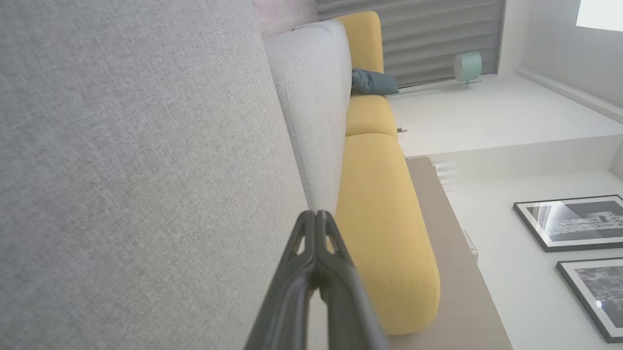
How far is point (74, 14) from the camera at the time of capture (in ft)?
0.42

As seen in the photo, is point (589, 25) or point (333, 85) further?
point (589, 25)

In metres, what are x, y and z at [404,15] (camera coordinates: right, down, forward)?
(1.104, -1.894, 3.329)

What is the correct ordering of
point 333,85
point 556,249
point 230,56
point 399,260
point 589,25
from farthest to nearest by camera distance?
1. point 589,25
2. point 556,249
3. point 333,85
4. point 399,260
5. point 230,56

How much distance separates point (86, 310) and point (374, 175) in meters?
1.23

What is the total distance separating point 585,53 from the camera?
2344 millimetres

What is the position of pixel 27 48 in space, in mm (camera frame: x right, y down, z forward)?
(-115, -51, 108)

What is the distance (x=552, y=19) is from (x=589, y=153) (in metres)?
1.78

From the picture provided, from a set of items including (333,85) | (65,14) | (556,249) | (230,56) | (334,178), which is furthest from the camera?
(556,249)

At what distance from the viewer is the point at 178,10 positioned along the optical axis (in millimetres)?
203

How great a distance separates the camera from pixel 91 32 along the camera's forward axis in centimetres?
13.5

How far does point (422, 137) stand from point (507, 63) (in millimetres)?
2115

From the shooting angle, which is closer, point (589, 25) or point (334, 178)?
point (334, 178)

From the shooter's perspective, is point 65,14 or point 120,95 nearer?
point 65,14

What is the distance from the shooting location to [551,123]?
2.06 m

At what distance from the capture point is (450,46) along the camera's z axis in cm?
341.2

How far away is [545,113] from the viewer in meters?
2.24

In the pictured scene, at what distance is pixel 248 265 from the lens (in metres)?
0.24

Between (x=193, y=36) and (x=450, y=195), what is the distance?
2092mm

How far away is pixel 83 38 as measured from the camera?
0.13m

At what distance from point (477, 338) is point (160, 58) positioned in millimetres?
1117

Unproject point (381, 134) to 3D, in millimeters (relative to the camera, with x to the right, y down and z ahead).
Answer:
(436, -251, 1709)

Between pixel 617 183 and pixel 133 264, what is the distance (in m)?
2.68
